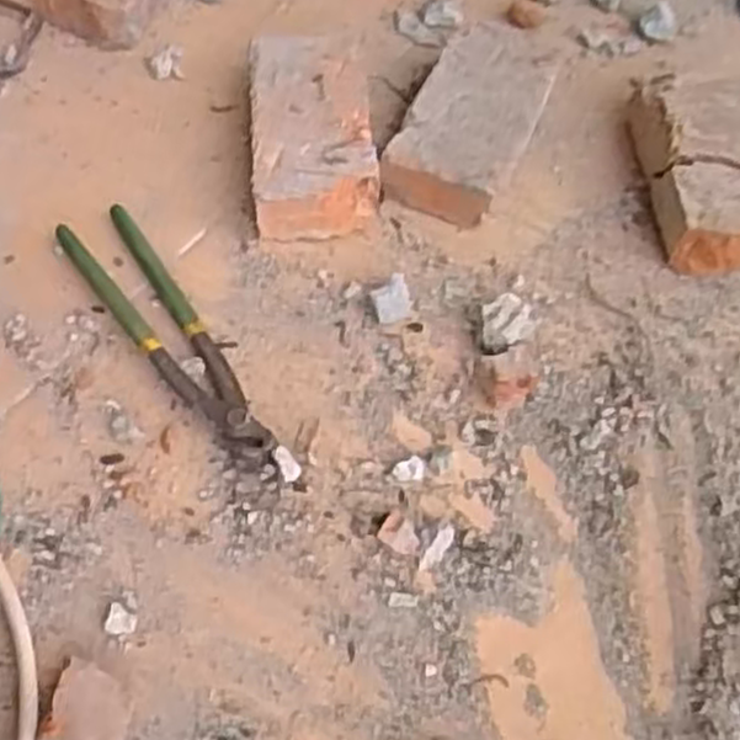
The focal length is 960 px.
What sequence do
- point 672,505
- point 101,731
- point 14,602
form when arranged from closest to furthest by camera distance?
point 101,731, point 14,602, point 672,505

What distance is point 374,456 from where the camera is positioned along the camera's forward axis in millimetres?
557

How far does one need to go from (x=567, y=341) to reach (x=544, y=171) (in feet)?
0.507

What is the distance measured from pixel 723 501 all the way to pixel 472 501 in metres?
0.143

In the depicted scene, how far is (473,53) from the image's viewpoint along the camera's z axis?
70.5 cm

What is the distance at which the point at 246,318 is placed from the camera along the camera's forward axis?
0.609 metres

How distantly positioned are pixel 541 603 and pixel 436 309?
205mm

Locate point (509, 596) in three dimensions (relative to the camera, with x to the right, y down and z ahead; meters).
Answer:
(0.074, 0.121, 0.511)

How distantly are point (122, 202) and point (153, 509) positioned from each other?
0.240 meters

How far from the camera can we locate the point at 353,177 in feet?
2.049

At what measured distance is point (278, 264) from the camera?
2.081ft

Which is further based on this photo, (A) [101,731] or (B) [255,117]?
(B) [255,117]

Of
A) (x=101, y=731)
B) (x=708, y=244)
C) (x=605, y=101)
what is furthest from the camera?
(x=605, y=101)

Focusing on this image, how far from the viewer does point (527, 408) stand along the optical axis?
0.578 m

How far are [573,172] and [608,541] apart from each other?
0.960ft

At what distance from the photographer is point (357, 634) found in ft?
1.629

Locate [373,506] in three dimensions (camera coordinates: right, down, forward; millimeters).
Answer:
(2, 77, 539)

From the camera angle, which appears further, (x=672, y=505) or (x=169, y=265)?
(x=169, y=265)

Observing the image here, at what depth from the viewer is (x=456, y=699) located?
479 mm

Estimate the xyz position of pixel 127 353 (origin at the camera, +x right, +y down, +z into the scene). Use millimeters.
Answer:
(-150, -10, 584)

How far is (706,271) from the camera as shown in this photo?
25.45 inches

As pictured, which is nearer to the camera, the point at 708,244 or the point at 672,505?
the point at 672,505

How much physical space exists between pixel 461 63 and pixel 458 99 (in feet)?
0.116
